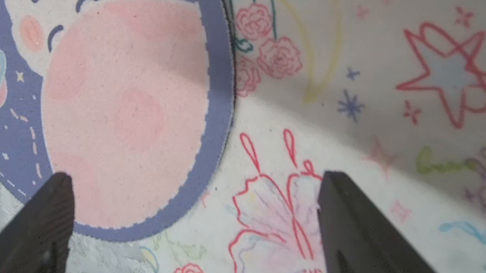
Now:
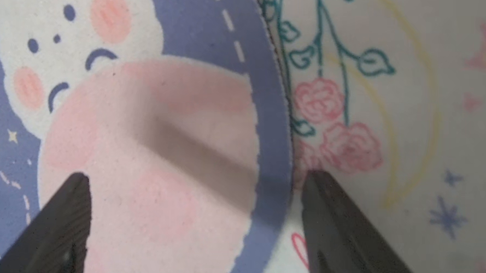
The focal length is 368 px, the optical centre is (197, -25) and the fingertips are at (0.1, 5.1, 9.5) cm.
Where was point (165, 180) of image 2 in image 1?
[140, 97]
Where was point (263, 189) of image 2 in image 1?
[213, 95]
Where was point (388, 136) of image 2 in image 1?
[305, 45]
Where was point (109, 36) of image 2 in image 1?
out of view
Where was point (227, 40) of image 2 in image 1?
out of view
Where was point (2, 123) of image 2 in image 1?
[11, 65]
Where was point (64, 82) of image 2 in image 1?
[60, 25]
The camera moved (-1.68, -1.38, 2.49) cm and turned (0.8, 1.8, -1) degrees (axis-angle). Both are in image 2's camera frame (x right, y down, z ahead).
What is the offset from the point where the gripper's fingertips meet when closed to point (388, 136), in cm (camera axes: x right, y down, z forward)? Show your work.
Match in image 1: (305, 45)
Lens distortion: small
Corrected for the turn = (305, 45) rotated by (-0.8, -1.8, 1) degrees = (292, 51)
Parallax in x = 292 - 388 = -96 px
Pixels from centre = 292 - 197 = 95 px
Depth = (focal length * move right - pixels from centre * move ahead) / parallax = (368 * (-1.68) - 95 * 2.49) / (-96) = (-618.24 - 236.55) / (-96) = -854.79 / (-96) = 8.9 cm
Right of the camera ~ 4.6 cm
Down from the camera ~ 3.6 cm
Offset = (right, down, depth) - fingertips = (4.6, 3.6, 8.9) - (0.1, 5.1, 9.5) = (4.5, -1.5, -0.6) cm
Between the fingers? maybe
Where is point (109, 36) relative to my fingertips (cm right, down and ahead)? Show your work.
Match in image 1: out of view, so can't triangulate
Estimated depth ~ 11.8 cm
Right of the camera ~ -2.8 cm
Down from the camera ~ 1.8 cm
Offset = (right, down, depth) - fingertips = (-2.8, 1.8, 11.8) - (0.1, 5.1, 9.5) = (-2.9, -3.3, 2.3) cm
Between the fingers? no
